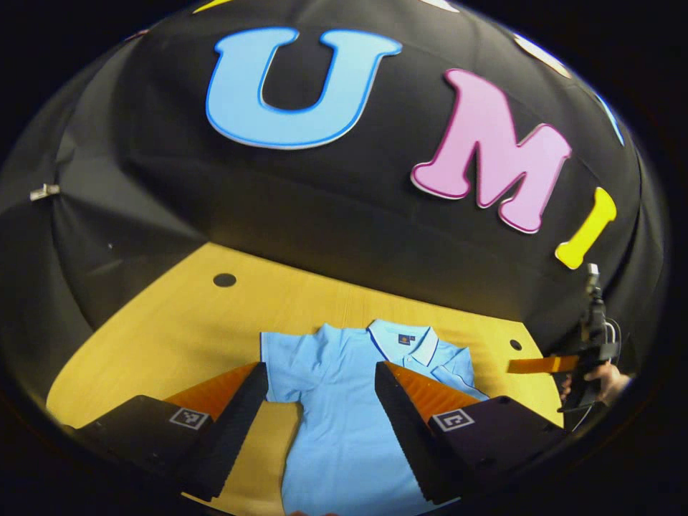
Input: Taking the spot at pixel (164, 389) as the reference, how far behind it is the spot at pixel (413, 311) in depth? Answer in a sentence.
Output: In this image, the spot at pixel (413, 311) is behind the spot at pixel (164, 389) by roughly 374 mm.
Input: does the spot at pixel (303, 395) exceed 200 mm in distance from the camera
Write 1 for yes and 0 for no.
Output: 1
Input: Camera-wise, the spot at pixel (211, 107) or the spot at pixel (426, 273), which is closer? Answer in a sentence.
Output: Between the spot at pixel (211, 107) and the spot at pixel (426, 273), the one closer to the camera is the spot at pixel (211, 107).
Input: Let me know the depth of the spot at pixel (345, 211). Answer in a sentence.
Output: The camera is separated from the spot at pixel (345, 211) by 432 mm.
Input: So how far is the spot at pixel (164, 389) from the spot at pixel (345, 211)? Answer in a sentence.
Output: The distance of the spot at pixel (164, 389) from the spot at pixel (345, 211) is about 474 mm.
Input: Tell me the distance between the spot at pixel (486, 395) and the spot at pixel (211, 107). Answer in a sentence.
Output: distance from the spot at pixel (486, 395) to the spot at pixel (211, 107) is roughly 850 mm
